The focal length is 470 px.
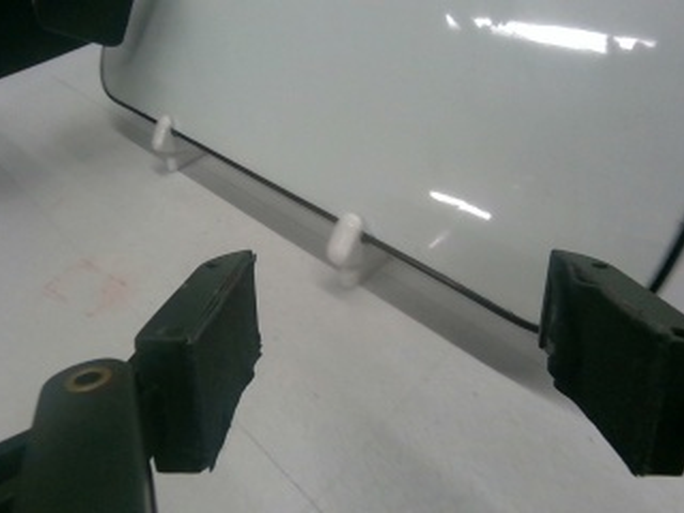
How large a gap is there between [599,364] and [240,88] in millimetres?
230

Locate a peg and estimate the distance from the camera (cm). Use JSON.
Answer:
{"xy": [345, 238], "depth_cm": 20.1}

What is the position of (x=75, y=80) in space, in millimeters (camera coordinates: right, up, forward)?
(-259, 172, 459)

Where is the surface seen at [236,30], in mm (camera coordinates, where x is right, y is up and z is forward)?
(-58, 125, 258)

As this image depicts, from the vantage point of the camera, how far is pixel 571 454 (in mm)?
153

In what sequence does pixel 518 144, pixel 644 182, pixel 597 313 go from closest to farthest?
1. pixel 597 313
2. pixel 644 182
3. pixel 518 144

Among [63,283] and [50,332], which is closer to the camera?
[50,332]

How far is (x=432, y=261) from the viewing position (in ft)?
0.60

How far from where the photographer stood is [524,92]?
15.9 cm

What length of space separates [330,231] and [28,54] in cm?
52.3

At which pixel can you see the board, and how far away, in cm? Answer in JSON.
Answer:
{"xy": [462, 118], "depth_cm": 17.3}

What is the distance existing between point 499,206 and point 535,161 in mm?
20

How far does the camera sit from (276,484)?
0.16 m

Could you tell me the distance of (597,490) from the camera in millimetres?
144

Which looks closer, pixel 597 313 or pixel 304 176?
pixel 597 313

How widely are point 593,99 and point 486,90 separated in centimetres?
3.7

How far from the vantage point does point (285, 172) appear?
232 millimetres

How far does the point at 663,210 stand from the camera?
0.442 ft

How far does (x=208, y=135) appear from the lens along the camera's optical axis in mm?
275
